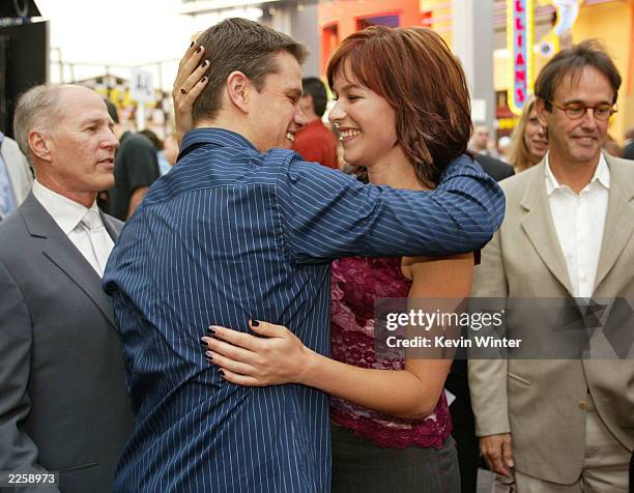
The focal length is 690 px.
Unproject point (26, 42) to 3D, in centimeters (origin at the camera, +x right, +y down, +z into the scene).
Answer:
(-216, -151, 513)

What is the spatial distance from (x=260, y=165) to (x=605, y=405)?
5.34 feet

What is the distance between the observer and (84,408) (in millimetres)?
1995

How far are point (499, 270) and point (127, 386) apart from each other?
137 cm

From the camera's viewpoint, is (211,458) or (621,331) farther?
(621,331)

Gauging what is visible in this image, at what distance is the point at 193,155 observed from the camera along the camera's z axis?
158 cm

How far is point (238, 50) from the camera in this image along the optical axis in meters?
1.66

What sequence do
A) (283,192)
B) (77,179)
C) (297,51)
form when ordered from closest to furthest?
(283,192)
(297,51)
(77,179)

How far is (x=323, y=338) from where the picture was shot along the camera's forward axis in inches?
65.4

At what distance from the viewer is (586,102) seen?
8.65ft

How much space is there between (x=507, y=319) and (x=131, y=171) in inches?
175

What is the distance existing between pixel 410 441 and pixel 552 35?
42.9 ft

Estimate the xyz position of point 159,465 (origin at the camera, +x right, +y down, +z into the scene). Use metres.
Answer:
(-0.35, 0.49, 1.54)

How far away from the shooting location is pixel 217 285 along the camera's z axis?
58.1 inches

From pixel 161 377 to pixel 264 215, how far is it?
44cm

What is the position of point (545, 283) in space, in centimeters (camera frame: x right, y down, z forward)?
(81, 13, 246)

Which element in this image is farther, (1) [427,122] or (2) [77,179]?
(2) [77,179]

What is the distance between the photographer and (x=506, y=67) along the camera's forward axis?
78.0ft

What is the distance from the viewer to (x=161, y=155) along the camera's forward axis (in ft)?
30.4

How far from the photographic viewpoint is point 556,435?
2441mm

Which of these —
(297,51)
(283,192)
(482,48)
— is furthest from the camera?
(482,48)

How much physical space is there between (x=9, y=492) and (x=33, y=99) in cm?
130

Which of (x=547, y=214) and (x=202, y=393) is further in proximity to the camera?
(x=547, y=214)
